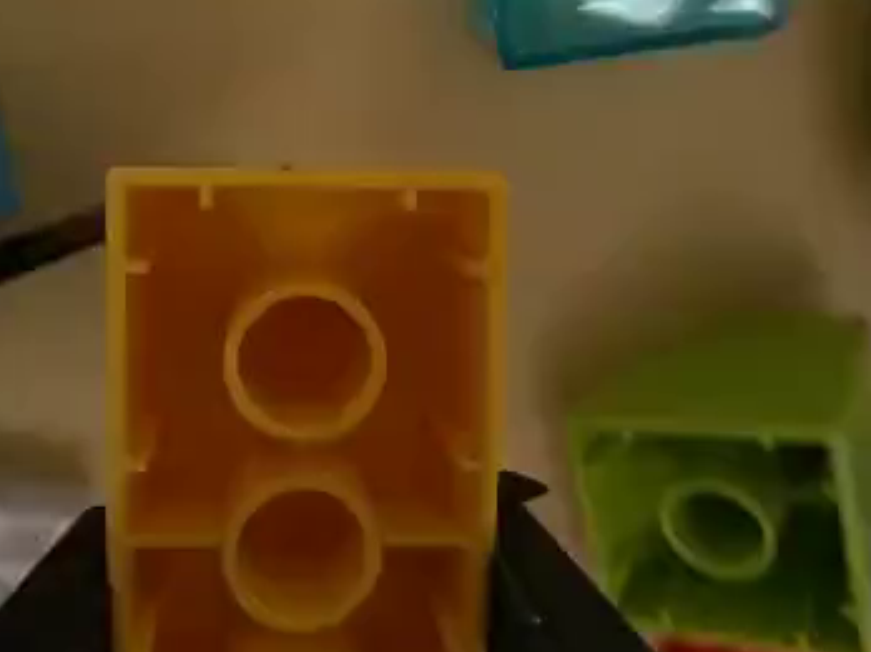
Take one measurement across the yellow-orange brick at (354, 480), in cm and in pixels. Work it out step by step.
True span ~ 3.2 cm
Edges: (109, 480), (495, 480)
Span in the image = 495 - 109 = 386 px
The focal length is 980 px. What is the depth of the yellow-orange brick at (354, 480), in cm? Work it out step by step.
Distance from the camera = focal length * true span / span in the image = 980 * 3.2 / 386 = 8.1 cm
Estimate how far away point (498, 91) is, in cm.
12.8
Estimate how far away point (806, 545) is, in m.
0.120
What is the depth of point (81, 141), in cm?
12.1
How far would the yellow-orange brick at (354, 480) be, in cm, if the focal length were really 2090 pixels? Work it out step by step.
Distance from the camera = focal length * true span / span in the image = 2090 * 3.2 / 386 = 17.3 cm
